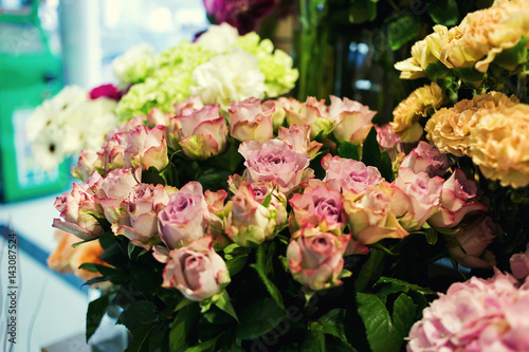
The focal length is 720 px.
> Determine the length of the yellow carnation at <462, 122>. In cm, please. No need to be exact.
around 6 centimeters
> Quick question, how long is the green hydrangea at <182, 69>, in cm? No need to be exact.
around 18 centimeters
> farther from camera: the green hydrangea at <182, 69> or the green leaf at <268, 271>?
the green hydrangea
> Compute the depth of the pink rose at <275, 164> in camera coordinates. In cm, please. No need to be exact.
around 50 centimeters
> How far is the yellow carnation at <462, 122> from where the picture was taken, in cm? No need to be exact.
around 49 centimeters
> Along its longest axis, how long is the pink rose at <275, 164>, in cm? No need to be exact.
around 5 centimeters
